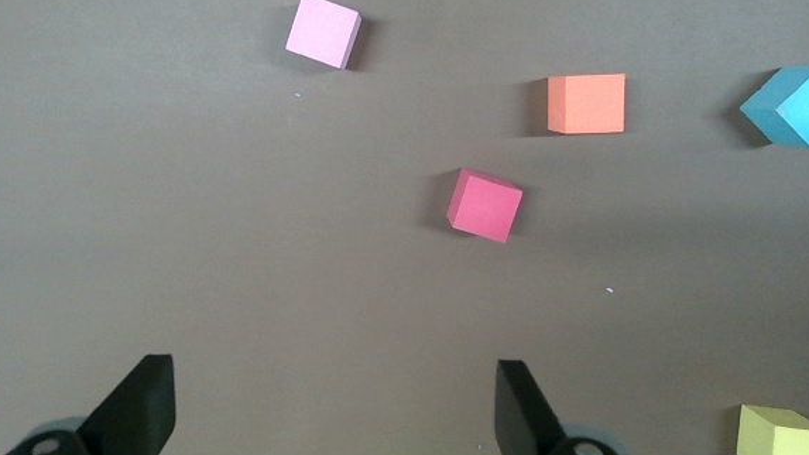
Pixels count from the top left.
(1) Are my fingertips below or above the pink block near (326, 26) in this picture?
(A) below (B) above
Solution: (A) below
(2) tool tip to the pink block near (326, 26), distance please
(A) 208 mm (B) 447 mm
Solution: (B) 447 mm
